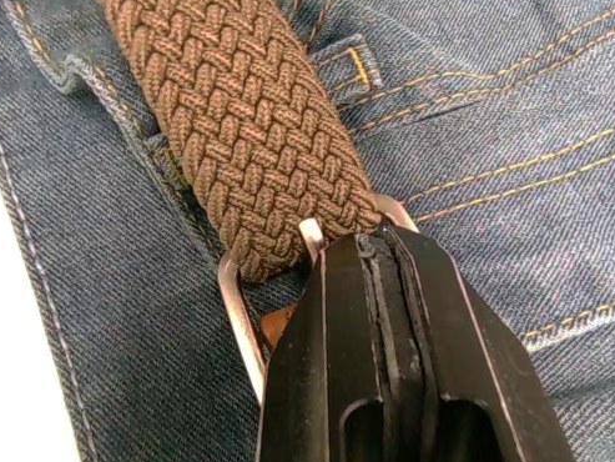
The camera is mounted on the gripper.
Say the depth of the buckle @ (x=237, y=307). 9.0cm
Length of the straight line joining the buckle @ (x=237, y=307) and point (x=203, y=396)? 1.9cm
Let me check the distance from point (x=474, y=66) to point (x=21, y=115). 10.5cm
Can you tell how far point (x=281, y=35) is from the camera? 9.3cm
